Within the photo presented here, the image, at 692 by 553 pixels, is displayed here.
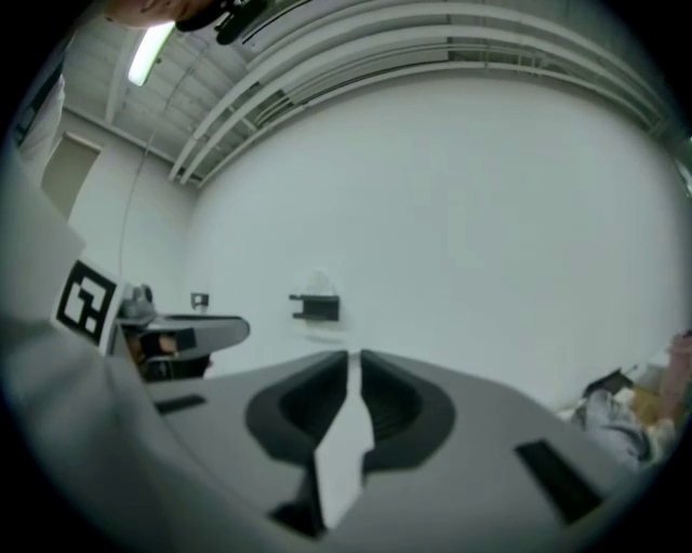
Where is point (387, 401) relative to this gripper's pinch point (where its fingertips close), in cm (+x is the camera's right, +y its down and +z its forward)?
(2.9, 2.2, -2.9)

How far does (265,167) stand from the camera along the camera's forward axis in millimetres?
1027

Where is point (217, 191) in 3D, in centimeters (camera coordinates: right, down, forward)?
(-142.5, -86.1, 136.9)

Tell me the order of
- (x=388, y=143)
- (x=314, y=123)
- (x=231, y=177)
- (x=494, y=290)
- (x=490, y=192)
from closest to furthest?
1. (x=494, y=290)
2. (x=490, y=192)
3. (x=388, y=143)
4. (x=314, y=123)
5. (x=231, y=177)

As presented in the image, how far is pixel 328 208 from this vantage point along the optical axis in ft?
2.32

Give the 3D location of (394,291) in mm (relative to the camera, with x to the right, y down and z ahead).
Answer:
(150, 67, 535)

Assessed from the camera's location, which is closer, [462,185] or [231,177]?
[462,185]

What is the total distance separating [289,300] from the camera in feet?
2.29

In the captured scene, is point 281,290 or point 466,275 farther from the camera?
point 281,290

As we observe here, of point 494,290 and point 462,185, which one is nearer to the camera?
point 494,290

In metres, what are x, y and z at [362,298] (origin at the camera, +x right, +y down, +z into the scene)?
(0.047, 0.098, 0.572)

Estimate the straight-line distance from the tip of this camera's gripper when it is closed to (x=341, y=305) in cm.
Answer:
49.9

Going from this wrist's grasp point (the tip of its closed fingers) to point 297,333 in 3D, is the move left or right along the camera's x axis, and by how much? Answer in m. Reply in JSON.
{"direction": "left", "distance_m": 0.214}

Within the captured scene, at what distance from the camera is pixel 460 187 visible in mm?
503

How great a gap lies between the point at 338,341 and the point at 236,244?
0.94 metres

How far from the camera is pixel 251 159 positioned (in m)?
1.19

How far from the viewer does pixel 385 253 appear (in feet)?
1.87

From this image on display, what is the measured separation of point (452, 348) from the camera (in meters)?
0.43

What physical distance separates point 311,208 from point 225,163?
1.70 meters

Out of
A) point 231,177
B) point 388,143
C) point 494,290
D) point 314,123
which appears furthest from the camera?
point 231,177

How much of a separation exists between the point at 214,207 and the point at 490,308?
214.7 centimetres

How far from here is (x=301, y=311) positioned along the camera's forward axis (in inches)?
26.14

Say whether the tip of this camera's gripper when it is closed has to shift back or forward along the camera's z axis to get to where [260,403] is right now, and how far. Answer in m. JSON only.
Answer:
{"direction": "back", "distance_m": 0.063}

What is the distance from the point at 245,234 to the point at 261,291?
0.43 metres

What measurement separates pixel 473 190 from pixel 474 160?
0.539ft

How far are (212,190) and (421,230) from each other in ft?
7.38

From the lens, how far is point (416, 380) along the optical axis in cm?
6.6
